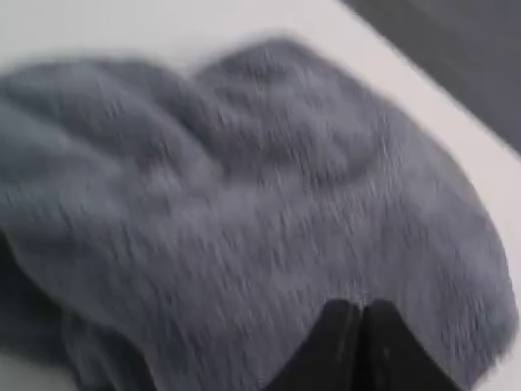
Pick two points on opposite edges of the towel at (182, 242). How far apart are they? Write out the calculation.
True size: about 19.3 cm
Edge pixels: (14, 281), (464, 177)
Size in pixels = sqrt((464 - 14)^2 + (281 - 177)^2) = 462 px
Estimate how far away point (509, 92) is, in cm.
100.1
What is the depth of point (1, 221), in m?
0.20
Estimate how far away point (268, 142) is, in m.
0.24
